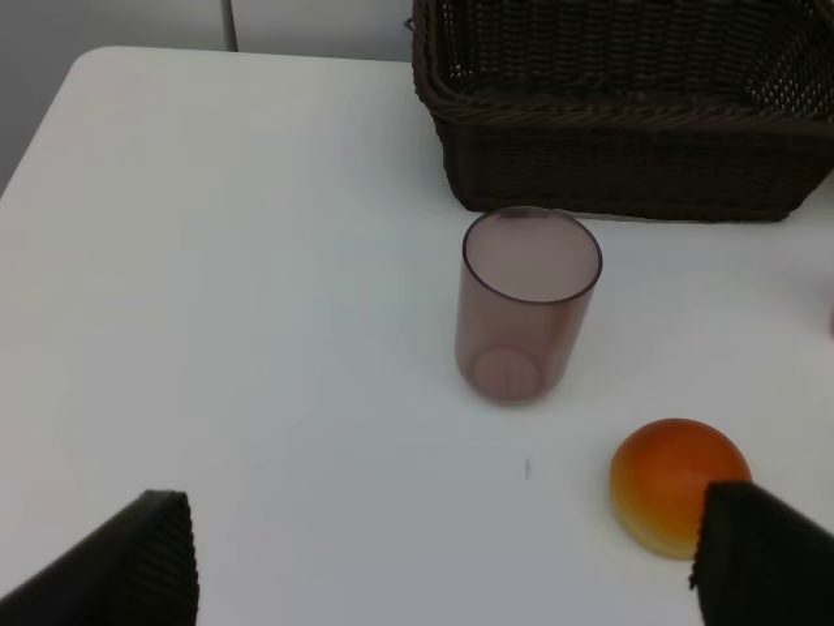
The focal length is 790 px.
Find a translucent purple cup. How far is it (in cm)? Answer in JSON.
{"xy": [528, 304], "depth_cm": 37.9}
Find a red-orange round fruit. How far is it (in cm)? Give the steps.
Pixel: (678, 484)
Edge pixels: (632, 535), (711, 428)
Size in pixels = sqrt((711 - 632)^2 + (535 - 428)^2) = 133 px
Real size ≈ 6.7 cm
Distance from the camera = focal length * real size / size in pixels = 790 * 6.7 / 133 = 39.8 cm
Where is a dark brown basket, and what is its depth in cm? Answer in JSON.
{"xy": [626, 157], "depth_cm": 49.8}
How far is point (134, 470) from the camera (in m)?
0.422
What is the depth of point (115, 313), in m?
0.490
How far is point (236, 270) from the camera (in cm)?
51.8
